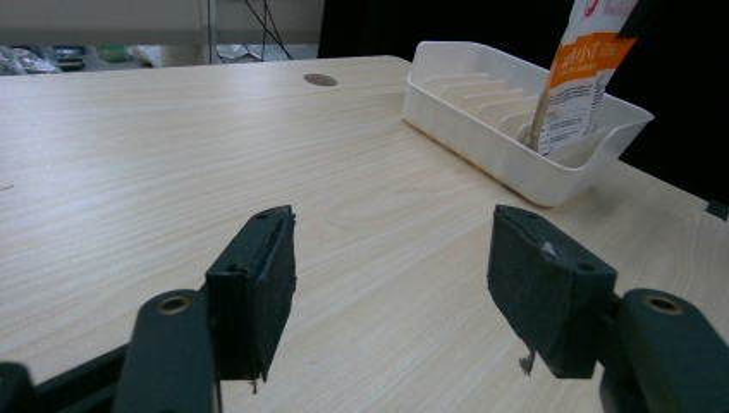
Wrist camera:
> Please report how much more distance separates the camera from the spot at pixel (200,59) than from the spot at pixel (466,279). Answer in cm.
130.4 cm
> Would you say the packet located at (581,86) is behind the spot at pixel (511,100), depth-wise, from the camera's view? Write 1 for yes and 0 for no.
0
> The spot at pixel (38,315) from the tray located at (480,136), distance in cm?
37.0 cm
> Report the depth value at the spot at pixel (181,52). Answer in cm.
158.6 cm
